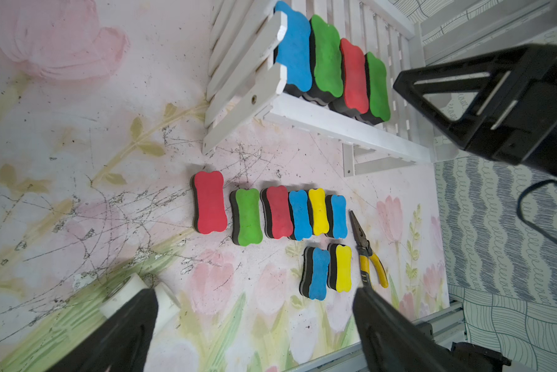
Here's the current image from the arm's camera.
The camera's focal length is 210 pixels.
Question: The red eraser seen at (x=210, y=221) within 10 centimetres of the fingers' ends?
1: Yes 2: No
Answer: 2: No

